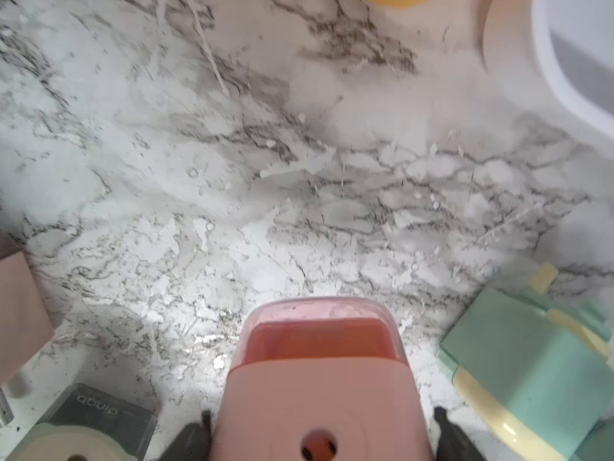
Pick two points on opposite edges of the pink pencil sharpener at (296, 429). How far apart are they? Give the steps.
True span ~ 4.7 cm
Endpoints: (215, 429), (426, 429)
Span in the image = 426 - 215 = 211 px
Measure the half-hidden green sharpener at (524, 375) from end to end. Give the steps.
True span ~ 8.2 cm
Endpoints: (483, 420), (591, 304)
Span in the image = sqrt((591 - 483)**2 + (420 - 304)**2) = 158 px
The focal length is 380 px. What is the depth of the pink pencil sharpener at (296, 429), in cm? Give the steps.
Distance from the camera = focal length * true span / span in the image = 380 * 4.7 / 211 = 8.5 cm
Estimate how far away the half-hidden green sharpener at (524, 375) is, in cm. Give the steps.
Distance from the camera = focal length * true span / span in the image = 380 * 8.2 / 158 = 19.7 cm
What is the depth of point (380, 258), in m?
0.245
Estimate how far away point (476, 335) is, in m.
0.232
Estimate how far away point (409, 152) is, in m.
0.235
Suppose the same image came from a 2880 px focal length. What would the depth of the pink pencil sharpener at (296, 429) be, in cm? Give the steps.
Distance from the camera = focal length * true span / span in the image = 2880 * 4.7 / 211 = 64.2 cm
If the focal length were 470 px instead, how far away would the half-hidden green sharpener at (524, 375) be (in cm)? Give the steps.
Distance from the camera = focal length * true span / span in the image = 470 * 8.2 / 158 = 24.4 cm
